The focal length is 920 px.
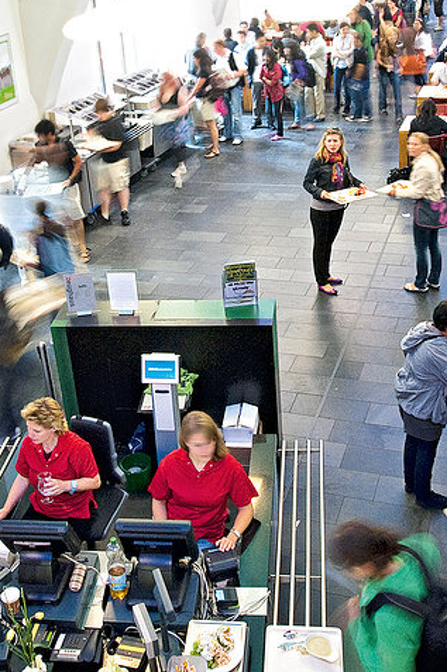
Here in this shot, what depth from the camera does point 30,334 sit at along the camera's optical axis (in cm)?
681

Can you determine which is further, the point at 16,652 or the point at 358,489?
the point at 358,489

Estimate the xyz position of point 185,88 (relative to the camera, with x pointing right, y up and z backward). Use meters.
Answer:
(-0.56, 3.68, -13.23)

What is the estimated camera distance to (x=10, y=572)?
4144 millimetres

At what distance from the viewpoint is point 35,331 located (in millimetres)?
7570

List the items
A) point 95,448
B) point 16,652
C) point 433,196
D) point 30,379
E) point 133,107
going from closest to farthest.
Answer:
point 16,652
point 95,448
point 30,379
point 433,196
point 133,107

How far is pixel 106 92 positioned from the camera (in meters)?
14.7

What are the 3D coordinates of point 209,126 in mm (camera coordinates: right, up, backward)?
(-208, 3114, -13288)

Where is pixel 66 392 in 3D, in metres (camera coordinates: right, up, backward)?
(-1.02, -0.35, -5.97)

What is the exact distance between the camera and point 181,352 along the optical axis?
18.6ft

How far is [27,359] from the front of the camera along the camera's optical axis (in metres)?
6.39

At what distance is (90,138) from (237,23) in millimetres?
10256

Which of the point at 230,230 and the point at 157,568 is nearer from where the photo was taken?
the point at 157,568

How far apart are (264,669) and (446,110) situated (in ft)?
33.1

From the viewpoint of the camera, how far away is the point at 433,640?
3406 millimetres

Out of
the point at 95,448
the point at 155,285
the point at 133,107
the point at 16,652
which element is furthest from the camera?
the point at 133,107

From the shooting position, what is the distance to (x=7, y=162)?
38.9ft

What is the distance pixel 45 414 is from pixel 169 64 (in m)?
14.0

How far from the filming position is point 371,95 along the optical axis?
630 inches

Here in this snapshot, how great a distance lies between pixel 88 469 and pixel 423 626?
1.90 meters

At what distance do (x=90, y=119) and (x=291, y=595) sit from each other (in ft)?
30.8

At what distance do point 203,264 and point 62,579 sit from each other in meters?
5.70
